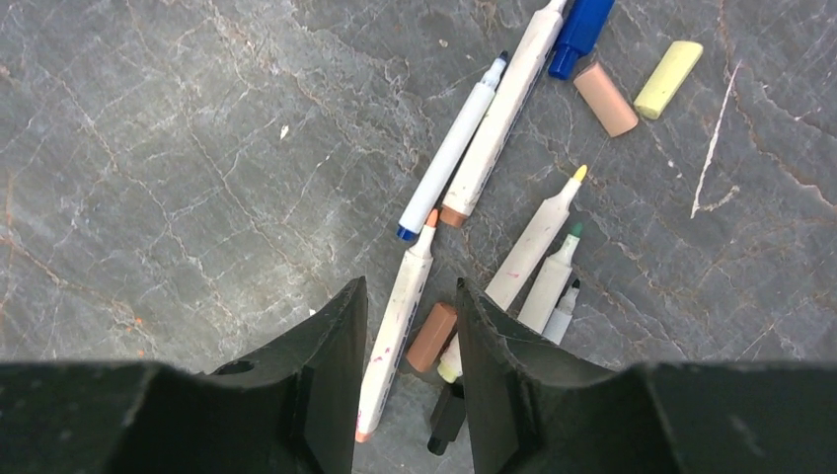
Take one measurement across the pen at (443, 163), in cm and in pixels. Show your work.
Physical size ≈ 8.7 cm
Edge pixels: (402, 238), (505, 52)
Apparent size = √((505 − 402)² + (238 − 52)²) = 213 px
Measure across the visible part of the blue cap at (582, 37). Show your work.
Physical size ≈ 1.3 cm
Edge pixels: (562, 28), (594, 43)
Apparent size = √((594 − 562)² + (43 − 28)²) = 35 px
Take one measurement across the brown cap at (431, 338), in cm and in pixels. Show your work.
Physical size ≈ 3.3 cm
Edge pixels: (414, 369), (451, 305)
Apparent size = √((451 − 414)² + (369 − 305)²) = 74 px
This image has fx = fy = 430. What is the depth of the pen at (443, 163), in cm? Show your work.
Distance = focal length × physical size ÷ apparent size = 430 × 8.7 ÷ 213 = 17.6 cm
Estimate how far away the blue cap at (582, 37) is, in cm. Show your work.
Distance = focal length × physical size ÷ apparent size = 430 × 1.3 ÷ 35 = 16.0 cm
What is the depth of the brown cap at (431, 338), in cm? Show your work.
Distance = focal length × physical size ÷ apparent size = 430 × 3.3 ÷ 74 = 19.2 cm
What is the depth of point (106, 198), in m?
0.177
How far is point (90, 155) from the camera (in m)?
0.173
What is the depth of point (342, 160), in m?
0.180
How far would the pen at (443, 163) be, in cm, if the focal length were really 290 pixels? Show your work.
Distance = focal length × physical size ÷ apparent size = 290 × 8.7 ÷ 213 = 11.8 cm
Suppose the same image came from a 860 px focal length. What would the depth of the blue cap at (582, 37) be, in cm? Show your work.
Distance = focal length × physical size ÷ apparent size = 860 × 1.3 ÷ 35 = 31.9 cm
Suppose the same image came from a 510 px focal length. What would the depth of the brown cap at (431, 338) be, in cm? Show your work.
Distance = focal length × physical size ÷ apparent size = 510 × 3.3 ÷ 74 = 22.7 cm
